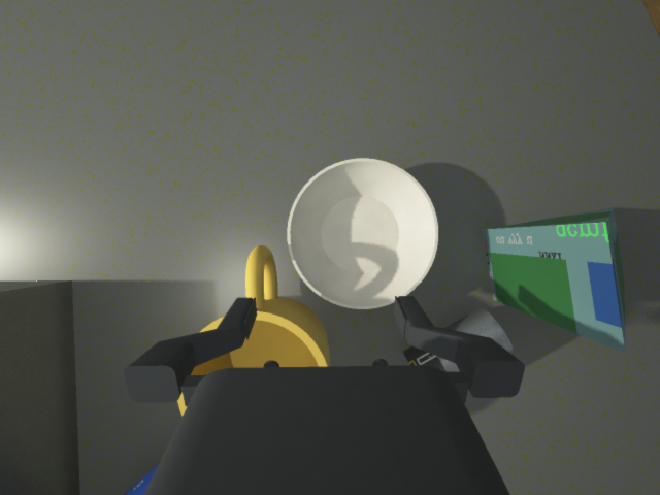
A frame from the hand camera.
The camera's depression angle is 88°.
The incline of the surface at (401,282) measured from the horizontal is 52°.
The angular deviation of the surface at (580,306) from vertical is 0°.
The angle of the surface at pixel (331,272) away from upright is 46°.
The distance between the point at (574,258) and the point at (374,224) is 114 millimeters.
